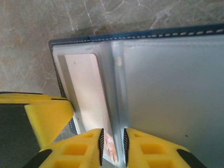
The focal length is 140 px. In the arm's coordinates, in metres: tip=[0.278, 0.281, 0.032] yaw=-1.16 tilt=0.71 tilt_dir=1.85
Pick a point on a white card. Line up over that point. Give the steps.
White card: at (87, 94)
Going straight down, the gripper lands at: (119, 129)
Gap right in the image ≈ -0.027 m
Gap up in the image ≈ 0.021 m
Image right, in the arm's axes = (cos(yaw), sin(yaw)) = (cos(-1.16), sin(-1.16)) = (0.399, -0.917)
Image up, in the arm's axes = (-sin(yaw), cos(yaw)) = (0.917, 0.399)
Move = gap right × image right + gap up × image up = -0.027 × (0.399, -0.917) + 0.021 × (0.917, 0.399) = (0.008, 0.033) m
Target = tip + move = (0.278, 0.281) + (0.008, 0.033) = (0.286, 0.314) m
Length of the move = √(0.008² + 0.033²) = 0.034 m
Lined up before moving (within 0.02 m)? 0.034 ≥ 0.02, so no
